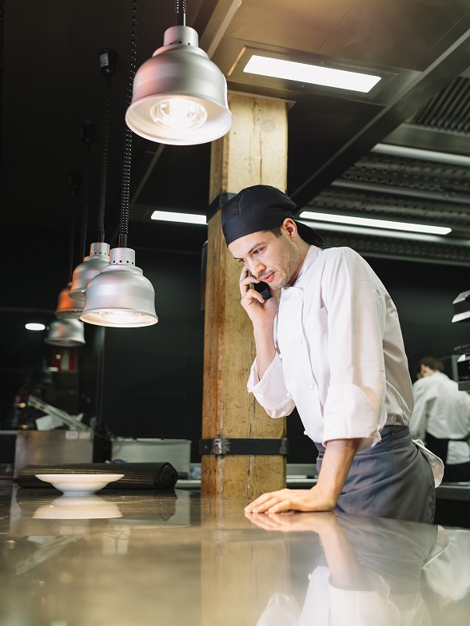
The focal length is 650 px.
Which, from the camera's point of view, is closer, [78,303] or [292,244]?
[292,244]

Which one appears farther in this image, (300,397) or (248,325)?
(248,325)

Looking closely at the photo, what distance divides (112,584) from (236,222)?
4.40 feet

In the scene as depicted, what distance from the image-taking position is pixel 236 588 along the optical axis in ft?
1.92

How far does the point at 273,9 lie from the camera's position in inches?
95.5

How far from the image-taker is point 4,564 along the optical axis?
0.70 meters

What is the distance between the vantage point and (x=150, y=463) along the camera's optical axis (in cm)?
250

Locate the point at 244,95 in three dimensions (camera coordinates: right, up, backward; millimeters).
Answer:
(46, 1000, -2991)

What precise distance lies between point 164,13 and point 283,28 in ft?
1.89

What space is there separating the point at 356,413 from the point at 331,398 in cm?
8

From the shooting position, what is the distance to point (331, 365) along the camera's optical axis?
4.99 feet

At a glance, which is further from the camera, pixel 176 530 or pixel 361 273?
pixel 361 273

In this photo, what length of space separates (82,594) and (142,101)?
4.32ft

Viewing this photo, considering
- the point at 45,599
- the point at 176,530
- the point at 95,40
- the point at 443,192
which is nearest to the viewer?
the point at 45,599

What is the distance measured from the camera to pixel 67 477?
1922 millimetres

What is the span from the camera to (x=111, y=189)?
472 centimetres

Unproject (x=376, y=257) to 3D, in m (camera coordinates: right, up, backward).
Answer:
(1.42, 0.56, -6.57)

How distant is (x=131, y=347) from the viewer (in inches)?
237

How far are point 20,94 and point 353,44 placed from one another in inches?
72.0

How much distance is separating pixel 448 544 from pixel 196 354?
535 cm

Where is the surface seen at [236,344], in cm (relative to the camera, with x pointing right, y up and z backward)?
(1, -13, -271)

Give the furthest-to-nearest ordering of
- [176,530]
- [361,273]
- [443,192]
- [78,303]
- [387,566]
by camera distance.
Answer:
[443,192], [78,303], [361,273], [176,530], [387,566]

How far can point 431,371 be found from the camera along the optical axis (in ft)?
18.1
